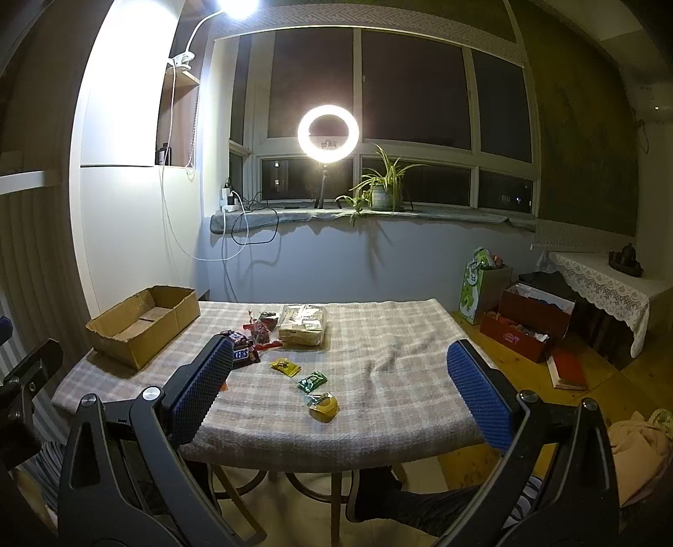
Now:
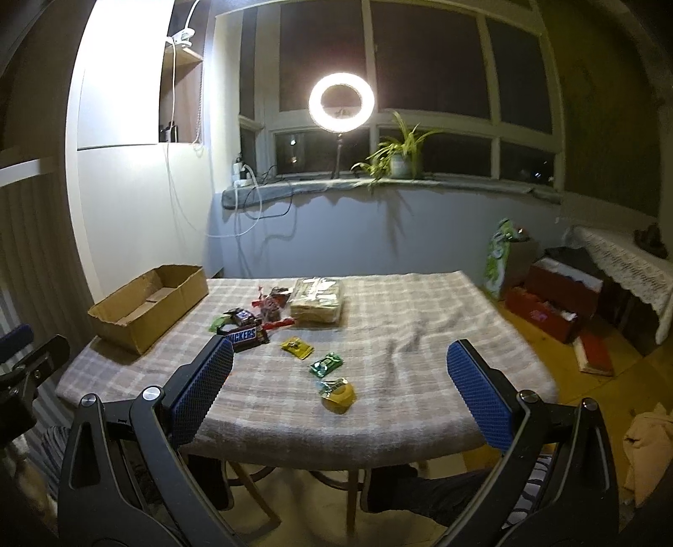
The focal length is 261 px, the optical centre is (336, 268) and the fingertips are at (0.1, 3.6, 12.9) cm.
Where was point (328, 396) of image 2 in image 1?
[315, 408]
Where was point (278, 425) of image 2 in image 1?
[271, 432]
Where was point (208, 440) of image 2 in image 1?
[209, 447]
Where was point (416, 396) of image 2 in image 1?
[391, 408]
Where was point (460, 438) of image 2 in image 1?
[431, 443]
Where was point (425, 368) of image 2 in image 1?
[400, 384]
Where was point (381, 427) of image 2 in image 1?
[361, 433]
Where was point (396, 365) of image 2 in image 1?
[374, 382]
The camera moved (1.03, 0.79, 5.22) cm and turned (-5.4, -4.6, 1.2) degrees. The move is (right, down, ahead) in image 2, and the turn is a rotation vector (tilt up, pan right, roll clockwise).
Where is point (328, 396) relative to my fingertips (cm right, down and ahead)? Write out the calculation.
Match in image 1: (315, 408)
Lens distortion: too large to triangulate
Estimated depth: about 26.8 cm
Right of the camera: about -0.9 cm
Down from the camera: about 14.4 cm
Offset = (right, down, depth) - fingertips = (-0.9, 14.4, 26.8) - (0.1, 3.6, 12.9) = (-1.0, 10.8, 13.9) cm
Between the fingers? no
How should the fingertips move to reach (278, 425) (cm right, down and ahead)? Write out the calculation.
Match in image 1: (271, 432)
Lens distortion: too large to triangulate
Estimated depth: about 24.6 cm
Right of the camera: about -6.5 cm
Down from the camera: about 17.4 cm
Offset = (right, down, depth) - fingertips = (-6.5, 17.4, 24.6) - (0.1, 3.6, 12.9) = (-6.6, 13.8, 11.7) cm
Between the fingers? no
